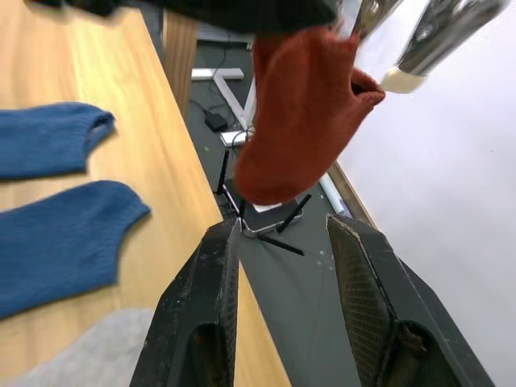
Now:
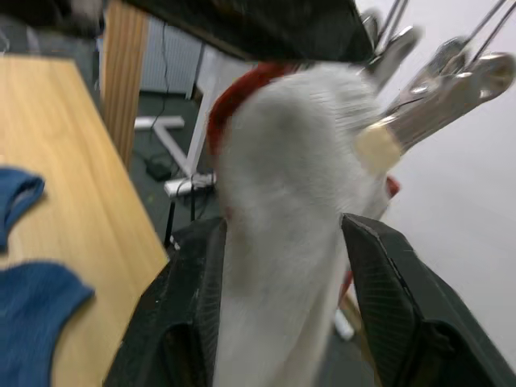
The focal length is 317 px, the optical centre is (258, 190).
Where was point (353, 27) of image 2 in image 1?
moved
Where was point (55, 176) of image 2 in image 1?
[122, 114]
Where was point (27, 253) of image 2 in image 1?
[101, 174]
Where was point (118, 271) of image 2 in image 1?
[170, 197]
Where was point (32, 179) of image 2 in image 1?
[105, 115]
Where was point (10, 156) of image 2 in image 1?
[89, 96]
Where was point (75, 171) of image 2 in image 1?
[139, 111]
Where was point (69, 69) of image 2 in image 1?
[137, 20]
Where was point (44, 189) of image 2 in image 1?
[115, 124]
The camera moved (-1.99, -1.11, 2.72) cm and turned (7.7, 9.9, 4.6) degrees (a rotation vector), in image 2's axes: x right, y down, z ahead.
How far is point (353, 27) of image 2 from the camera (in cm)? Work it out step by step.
In image 1: it moved, so can't triangulate
Depth ≈ 9.3 cm
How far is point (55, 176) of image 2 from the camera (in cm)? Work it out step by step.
In image 1: (122, 114)
Lens distortion: small
Corrected for the turn = (122, 114) rotated by (-7.7, -9.9, -4.6) degrees = (51, 167)
Parallax in y = 167 − 176 = -9 px, too small to triangulate
Depth ≈ 30.3 cm
